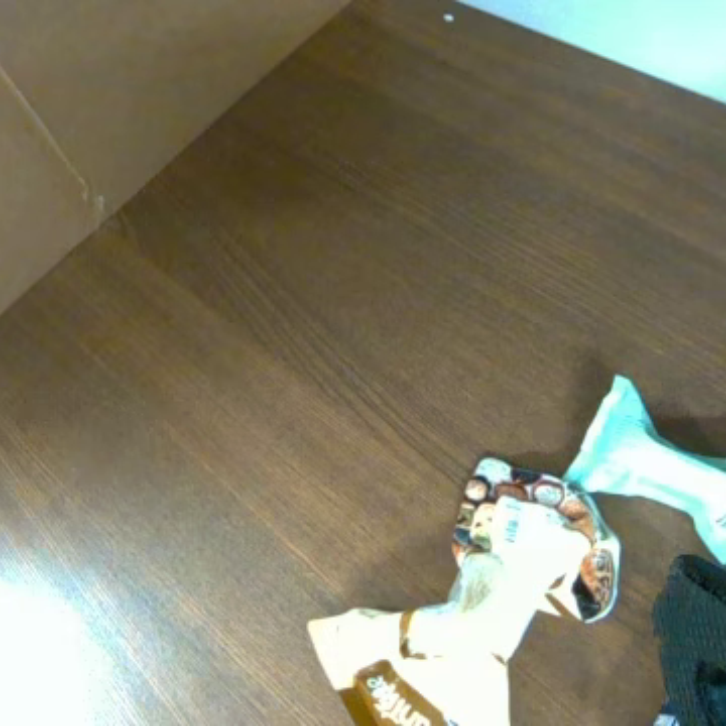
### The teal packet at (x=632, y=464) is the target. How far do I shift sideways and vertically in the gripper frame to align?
Right by 7.1 inches, down by 6.4 inches

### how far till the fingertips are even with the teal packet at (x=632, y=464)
10.5 inches

